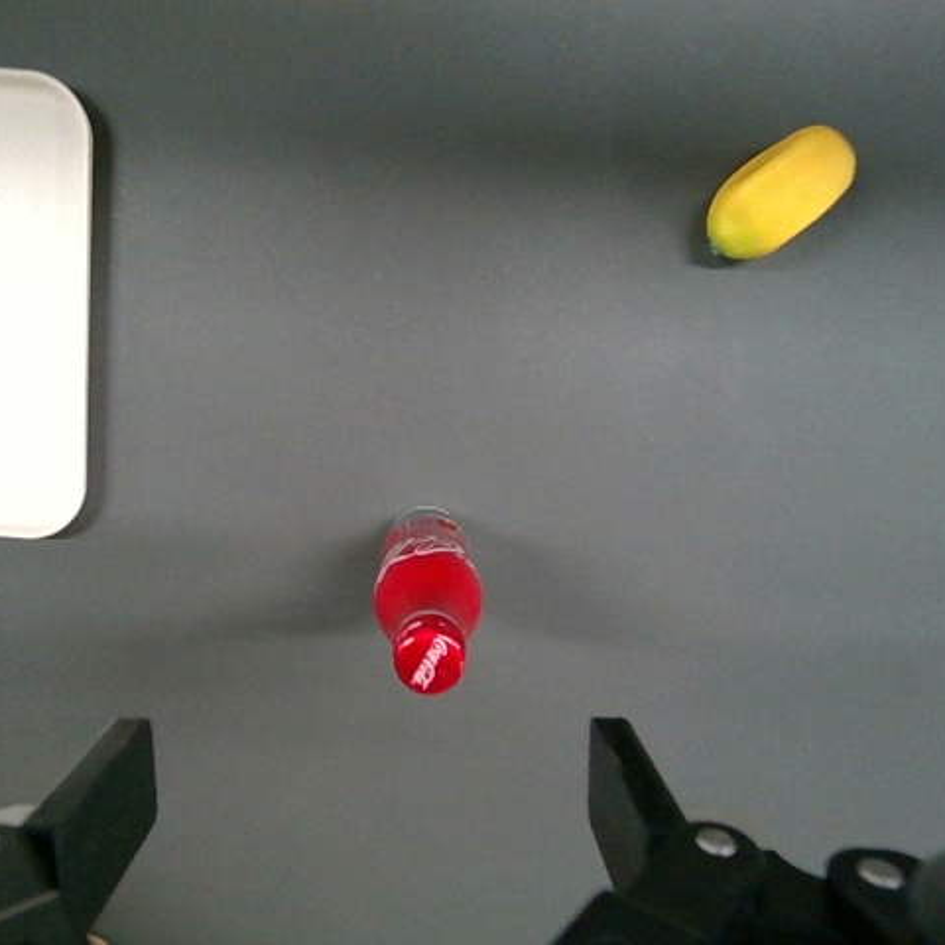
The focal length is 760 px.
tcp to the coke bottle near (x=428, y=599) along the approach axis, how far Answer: Something like 0.160 m.
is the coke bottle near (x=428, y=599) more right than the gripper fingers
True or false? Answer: true
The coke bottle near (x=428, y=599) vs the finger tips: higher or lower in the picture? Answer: The coke bottle near (x=428, y=599) is higher in the picture.
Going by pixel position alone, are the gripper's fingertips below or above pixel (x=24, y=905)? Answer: The gripper's fingertips appear above pixel (x=24, y=905) in the image.
